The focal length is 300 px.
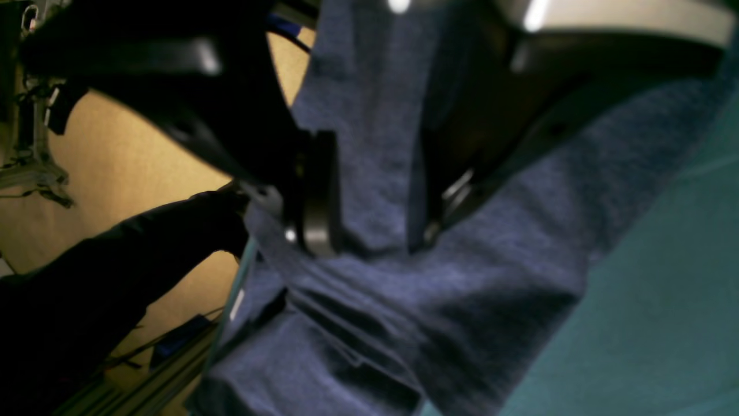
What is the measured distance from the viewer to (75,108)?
131.4 cm

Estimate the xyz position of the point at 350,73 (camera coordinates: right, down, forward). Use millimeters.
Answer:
(-10, -69, 153)

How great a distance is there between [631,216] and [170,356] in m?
0.934

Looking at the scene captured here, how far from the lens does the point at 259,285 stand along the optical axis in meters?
0.211

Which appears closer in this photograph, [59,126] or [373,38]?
[373,38]

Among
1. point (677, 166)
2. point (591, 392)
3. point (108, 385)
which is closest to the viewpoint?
point (677, 166)

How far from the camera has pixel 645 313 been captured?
0.492 feet

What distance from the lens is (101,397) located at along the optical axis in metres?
0.568

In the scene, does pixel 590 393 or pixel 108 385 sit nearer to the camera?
pixel 590 393

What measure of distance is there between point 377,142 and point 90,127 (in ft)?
5.541

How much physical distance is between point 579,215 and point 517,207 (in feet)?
0.080

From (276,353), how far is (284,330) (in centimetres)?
2.2

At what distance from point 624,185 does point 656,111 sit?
1.19 inches

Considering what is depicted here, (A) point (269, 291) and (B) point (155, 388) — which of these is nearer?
(A) point (269, 291)

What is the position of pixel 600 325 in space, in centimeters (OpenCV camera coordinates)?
(11.8, 6.1, 15.9)

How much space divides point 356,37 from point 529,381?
0.697ft

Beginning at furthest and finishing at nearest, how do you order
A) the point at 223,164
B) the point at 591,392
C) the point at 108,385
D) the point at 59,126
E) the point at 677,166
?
the point at 59,126 → the point at 108,385 → the point at 591,392 → the point at 677,166 → the point at 223,164

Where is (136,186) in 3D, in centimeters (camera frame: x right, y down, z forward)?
(-99.3, -8.5, 132.1)

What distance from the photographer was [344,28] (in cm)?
15.0

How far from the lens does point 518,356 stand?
158 millimetres

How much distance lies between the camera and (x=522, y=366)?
15.7cm

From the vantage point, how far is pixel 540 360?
0.572 ft

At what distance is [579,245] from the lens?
0.137 m
